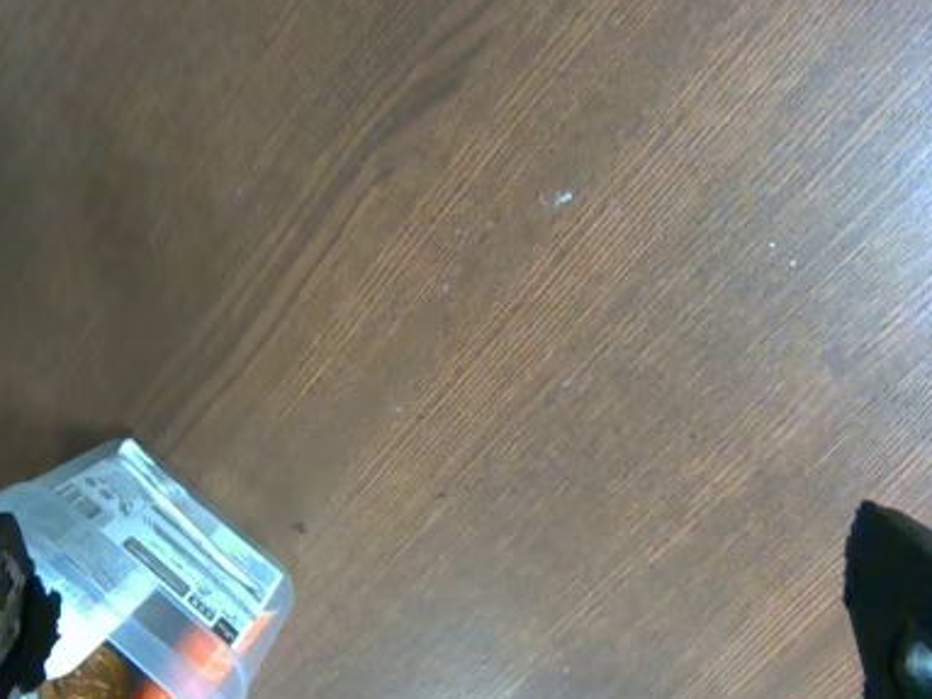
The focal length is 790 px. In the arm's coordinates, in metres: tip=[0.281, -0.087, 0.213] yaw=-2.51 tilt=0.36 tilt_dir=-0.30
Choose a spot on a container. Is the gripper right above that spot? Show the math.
Container: pixel (176, 590)
Going straight down, the gripper lands at: (535, 280)
Error right in the image ≈ -0.129 m
Error up in the image ≈ -0.117 m
Image right, in the arm's axes = (cos(yaw), sin(yaw)) = (cos(-2.51), sin(-2.51)) = (-0.807, -0.590)
Image up, in the arm's axes = (-sin(yaw), cos(yaw)) = (0.590, -0.807)
Move = error right * image right + error up * image up = -0.129 * (-0.807, -0.590) + (-0.117) * (0.590, -0.807) = (0.035, 0.171) m
Target = tip + move = (0.281, -0.087) + (0.035, 0.171) = (0.316, 0.084) m
Distance to move = sqrt(0.035^2 + 0.171^2) = 0.175 m
Lined up (within 0.02 m)? 0.175 >= 0.02, so no
